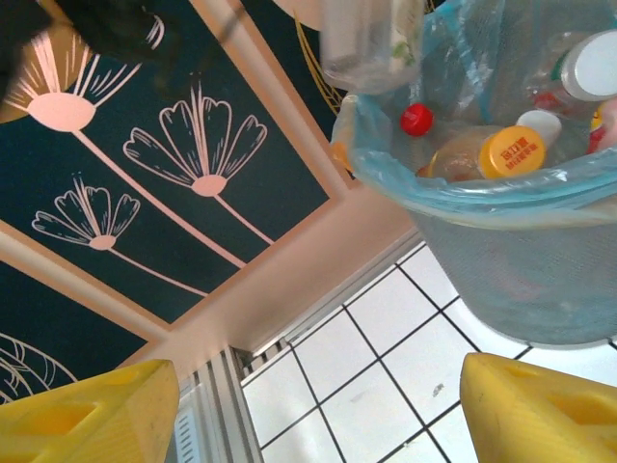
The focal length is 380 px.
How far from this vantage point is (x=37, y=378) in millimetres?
537

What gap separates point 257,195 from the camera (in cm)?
51.6

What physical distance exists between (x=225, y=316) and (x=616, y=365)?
49.5 cm

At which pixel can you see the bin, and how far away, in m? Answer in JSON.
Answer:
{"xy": [521, 261], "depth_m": 0.281}

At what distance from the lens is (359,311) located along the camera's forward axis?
0.553m

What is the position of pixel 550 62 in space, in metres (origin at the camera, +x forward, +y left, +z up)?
(0.365, -0.235, 0.168)

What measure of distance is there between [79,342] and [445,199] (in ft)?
1.763

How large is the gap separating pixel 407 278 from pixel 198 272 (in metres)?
0.299

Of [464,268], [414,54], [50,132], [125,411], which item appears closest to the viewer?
[125,411]

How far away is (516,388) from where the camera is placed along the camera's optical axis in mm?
70

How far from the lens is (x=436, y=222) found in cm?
29.8

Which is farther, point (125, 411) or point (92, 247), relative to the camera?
point (92, 247)

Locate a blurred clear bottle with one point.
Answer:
(371, 43)

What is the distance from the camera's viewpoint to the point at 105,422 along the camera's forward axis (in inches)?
2.50

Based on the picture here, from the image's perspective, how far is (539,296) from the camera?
1.049ft

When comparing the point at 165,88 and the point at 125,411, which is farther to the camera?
the point at 165,88

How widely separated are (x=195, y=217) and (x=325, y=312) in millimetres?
240

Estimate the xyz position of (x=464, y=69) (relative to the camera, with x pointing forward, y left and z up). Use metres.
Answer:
(0.390, -0.161, 0.171)

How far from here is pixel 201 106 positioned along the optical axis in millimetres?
430
